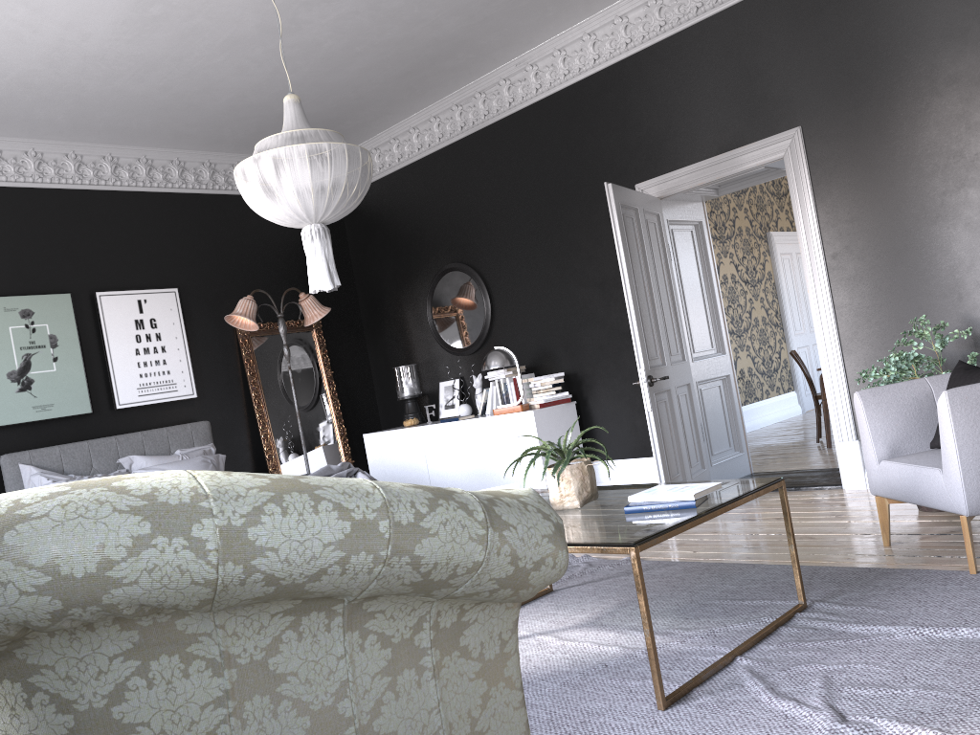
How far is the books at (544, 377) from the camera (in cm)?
742.8
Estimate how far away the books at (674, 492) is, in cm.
339.8
